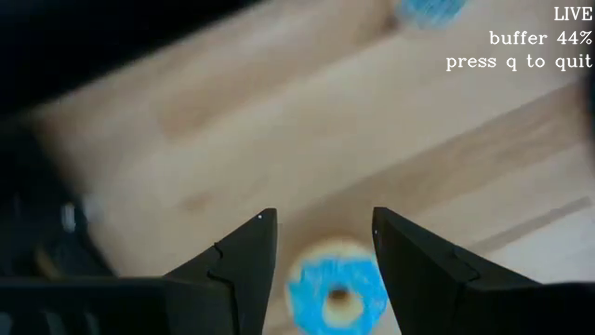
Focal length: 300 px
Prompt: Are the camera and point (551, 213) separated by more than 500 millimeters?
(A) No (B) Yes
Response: (A) No

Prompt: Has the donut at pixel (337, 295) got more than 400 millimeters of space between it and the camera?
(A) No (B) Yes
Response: (A) No

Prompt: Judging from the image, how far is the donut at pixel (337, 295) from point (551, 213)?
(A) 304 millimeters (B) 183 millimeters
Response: (B) 183 millimeters

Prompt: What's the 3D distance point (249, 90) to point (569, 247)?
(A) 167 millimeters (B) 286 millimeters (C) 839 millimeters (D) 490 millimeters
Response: (B) 286 millimeters

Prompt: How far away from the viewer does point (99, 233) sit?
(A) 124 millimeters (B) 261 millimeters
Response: (B) 261 millimeters

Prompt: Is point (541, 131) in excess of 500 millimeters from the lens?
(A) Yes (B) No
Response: (B) No

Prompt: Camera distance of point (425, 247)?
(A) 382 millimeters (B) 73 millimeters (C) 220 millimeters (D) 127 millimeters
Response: (B) 73 millimeters

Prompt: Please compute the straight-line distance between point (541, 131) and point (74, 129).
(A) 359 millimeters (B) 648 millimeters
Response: (A) 359 millimeters

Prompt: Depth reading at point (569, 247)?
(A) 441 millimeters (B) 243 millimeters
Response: (B) 243 millimeters

